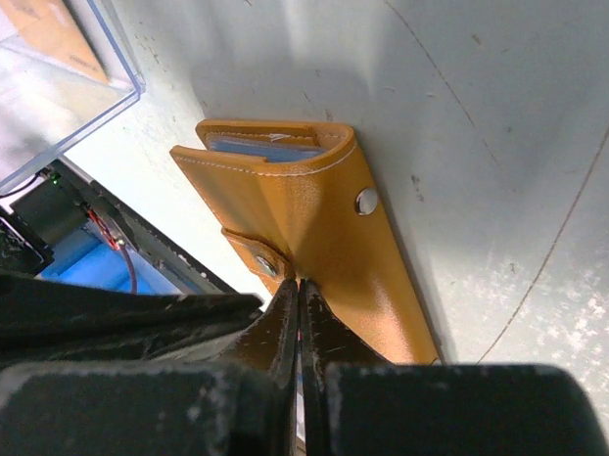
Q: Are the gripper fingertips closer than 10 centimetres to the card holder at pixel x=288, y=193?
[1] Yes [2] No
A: [1]
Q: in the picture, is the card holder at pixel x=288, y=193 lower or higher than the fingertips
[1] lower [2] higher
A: [2]
